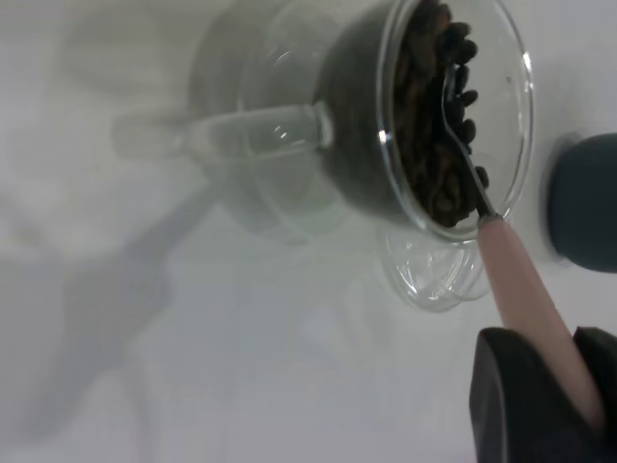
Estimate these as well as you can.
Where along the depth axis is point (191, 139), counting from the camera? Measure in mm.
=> about 224mm
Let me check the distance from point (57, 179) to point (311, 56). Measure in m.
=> about 0.125m
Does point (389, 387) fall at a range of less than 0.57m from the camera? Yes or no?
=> yes
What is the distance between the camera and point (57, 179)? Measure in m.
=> about 0.191m
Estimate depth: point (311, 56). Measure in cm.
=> about 26.3cm
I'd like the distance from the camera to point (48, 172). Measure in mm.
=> about 189mm
